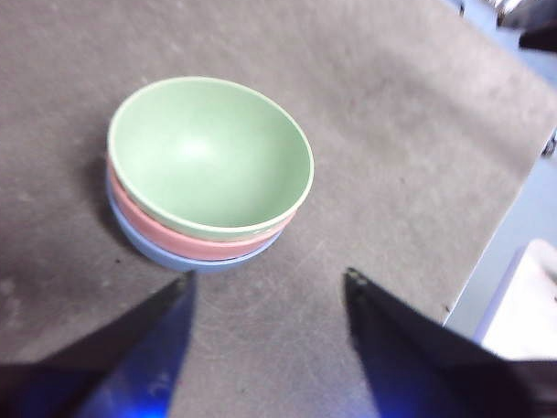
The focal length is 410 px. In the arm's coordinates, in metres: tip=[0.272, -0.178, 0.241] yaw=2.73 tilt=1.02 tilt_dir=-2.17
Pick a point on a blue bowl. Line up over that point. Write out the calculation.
Blue bowl: at (149, 249)
Going straight down, the gripper lands at: (181, 412)
Offset right in the picture ≈ -0.043 m
Offset up in the picture ≈ 0.089 m
Picture right, in the arm's axes = (cos(yaw), sin(yaw)) = (cos(2.73), sin(2.73)) = (-0.916, 0.400)
Picture up, in the arm's axes = (-sin(yaw), cos(yaw)) = (-0.400, -0.916)
Move = offset right * picture right + offset up * picture up = -0.043 * (-0.916, 0.400) + 0.089 * (-0.400, -0.916) = (0.004, -0.099) m
New position = tip + move = (0.272, -0.178) + (0.004, -0.099) = (0.276, -0.277) m
Length of the move = sqrt(0.004^2 + (-0.099)^2) = 0.099 m
Lined up already (within 0.02 m)? 0.099 >= 0.02, so no
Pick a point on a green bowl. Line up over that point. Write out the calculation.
Green bowl: at (210, 157)
Going straight down, the gripper lands at: (181, 412)
Offset right in the picture ≈ -0.005 m (measured in the arm's xy plane; from this camera angle, the point appears right of the landing spot)
Offset up in the picture ≈ 0.214 m
Picture right, in the arm's axes = (cos(yaw), sin(yaw)) = (cos(2.73), sin(2.73)) = (-0.916, 0.400)
Picture up, in the arm's axes = (-sin(yaw), cos(yaw)) = (-0.400, -0.916)
Move = offset right * picture right + offset up * picture up = -0.005 * (-0.916, 0.400) + 0.214 * (-0.400, -0.916) = (-0.081, -0.198) m
New position = tip + move = (0.272, -0.178) + (-0.081, -0.198) = (0.191, -0.376) m
Length of the move = sqrt((-0.081)^2 + (-0.198)^2) = 0.214 m
Lined up already (within 0.02 m)? 0.214 >= 0.02, so no
